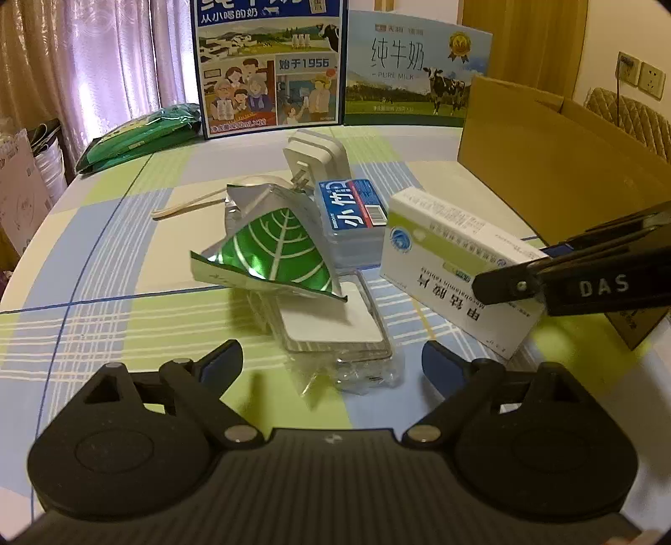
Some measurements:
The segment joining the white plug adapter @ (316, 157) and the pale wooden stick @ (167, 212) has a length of 16.1 cm.
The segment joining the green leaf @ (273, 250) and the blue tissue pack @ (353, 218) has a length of 8.9 cm.
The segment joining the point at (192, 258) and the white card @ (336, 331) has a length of 8.1 cm.
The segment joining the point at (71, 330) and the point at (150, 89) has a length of 128.7 cm.
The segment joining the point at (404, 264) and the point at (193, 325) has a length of 15.2 cm.
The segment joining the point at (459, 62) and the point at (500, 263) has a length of 45.7 cm.
